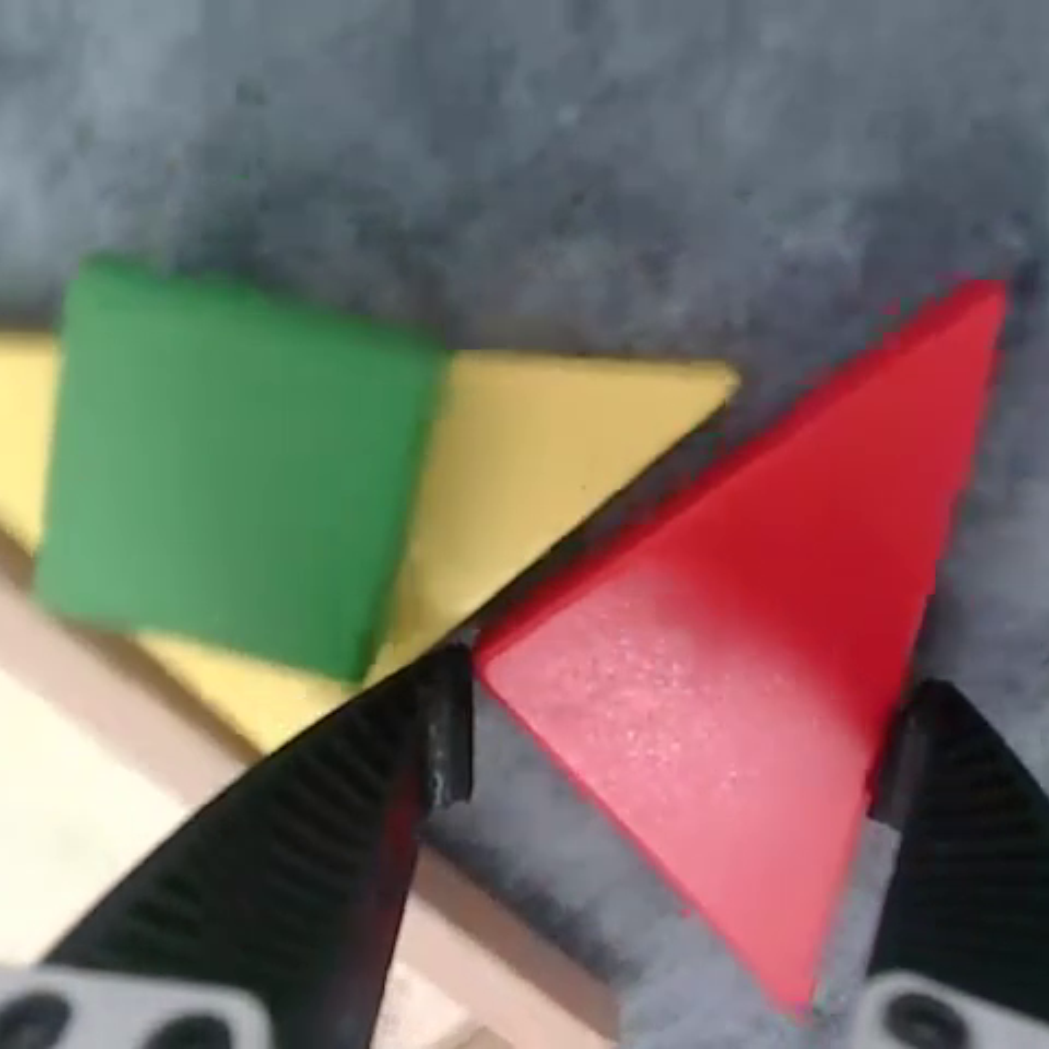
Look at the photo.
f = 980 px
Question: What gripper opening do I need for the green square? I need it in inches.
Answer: Roughly 1.4 in

